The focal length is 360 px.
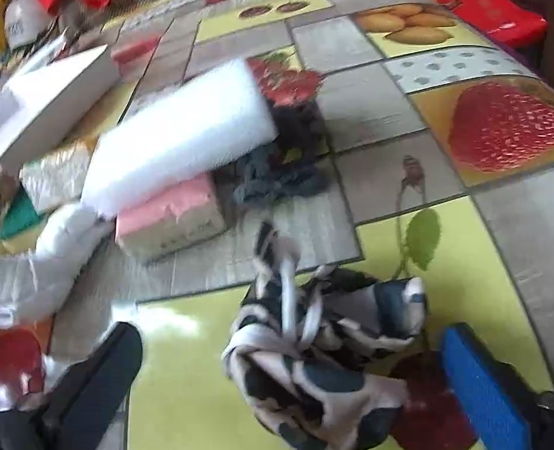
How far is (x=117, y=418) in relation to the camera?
121mm

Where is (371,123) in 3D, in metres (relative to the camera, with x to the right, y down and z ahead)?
(0.053, -0.057, 0.193)

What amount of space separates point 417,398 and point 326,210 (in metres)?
0.092

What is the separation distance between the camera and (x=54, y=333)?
156 mm

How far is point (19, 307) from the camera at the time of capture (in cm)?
13.4

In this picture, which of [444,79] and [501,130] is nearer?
[501,130]

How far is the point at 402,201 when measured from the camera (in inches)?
6.12

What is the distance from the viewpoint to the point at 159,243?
16.2 cm

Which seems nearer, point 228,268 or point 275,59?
point 228,268

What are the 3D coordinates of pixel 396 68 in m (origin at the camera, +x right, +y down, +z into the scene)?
(0.081, -0.107, 0.222)

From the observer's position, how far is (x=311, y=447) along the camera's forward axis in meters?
0.078

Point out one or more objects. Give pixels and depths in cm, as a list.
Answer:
- pink block [172, 215]: 15.3 cm
- black-and-white patterned cloth [324, 375]: 8.6 cm

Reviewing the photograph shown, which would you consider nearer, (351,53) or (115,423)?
(115,423)

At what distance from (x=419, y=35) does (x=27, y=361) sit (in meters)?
0.347

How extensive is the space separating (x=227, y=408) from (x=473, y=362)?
8.4 centimetres

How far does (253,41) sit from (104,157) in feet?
0.742

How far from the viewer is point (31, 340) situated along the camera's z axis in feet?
0.510

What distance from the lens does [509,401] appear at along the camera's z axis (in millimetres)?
60
